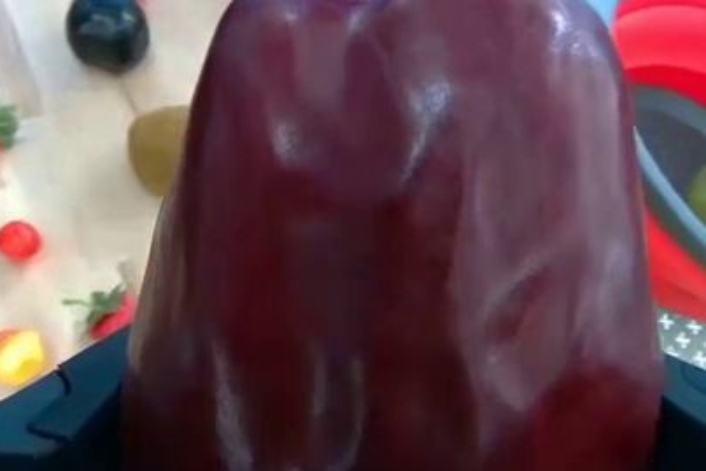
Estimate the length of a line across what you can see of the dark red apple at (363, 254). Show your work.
Physical span ≈ 5.8 cm
Opposite edges: (151, 254), (643, 254)
Span in the image = 643 - 151 = 492 px
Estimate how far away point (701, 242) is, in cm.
19.6
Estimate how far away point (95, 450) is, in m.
0.063
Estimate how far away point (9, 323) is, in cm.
34.3
